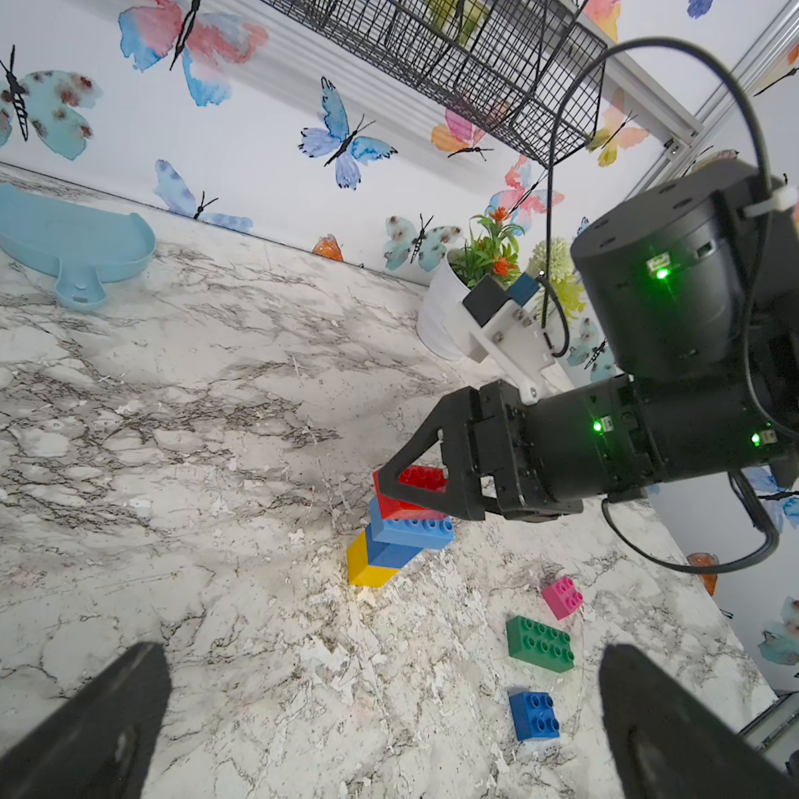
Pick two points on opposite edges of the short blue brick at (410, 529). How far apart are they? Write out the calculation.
Actual size ≈ 5.9 cm
Opposite edges: (371, 516), (448, 543)
Size in the image = sqrt((448 - 371)^2 + (543 - 516)^2) = 82 px
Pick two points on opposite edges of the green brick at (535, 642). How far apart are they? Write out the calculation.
Actual size ≈ 6.9 cm
Opposite edges: (507, 633), (573, 656)
Size in the image = sqrt((573 - 507)^2 + (656 - 633)^2) = 70 px
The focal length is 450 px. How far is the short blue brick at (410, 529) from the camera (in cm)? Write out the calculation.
Distance from the camera = focal length * actual size / size in the image = 450 * 5.9 / 82 = 32.4 cm
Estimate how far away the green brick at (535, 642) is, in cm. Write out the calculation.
Distance from the camera = focal length * actual size / size in the image = 450 * 6.9 / 70 = 44.4 cm
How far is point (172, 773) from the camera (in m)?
0.266
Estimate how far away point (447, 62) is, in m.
0.559
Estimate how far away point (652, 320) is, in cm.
16.5
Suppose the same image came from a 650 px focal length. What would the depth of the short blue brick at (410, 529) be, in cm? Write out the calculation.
Distance from the camera = focal length * actual size / size in the image = 650 * 5.9 / 82 = 46.8 cm
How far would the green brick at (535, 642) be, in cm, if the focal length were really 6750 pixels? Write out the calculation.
Distance from the camera = focal length * actual size / size in the image = 6750 * 6.9 / 70 = 665.4 cm
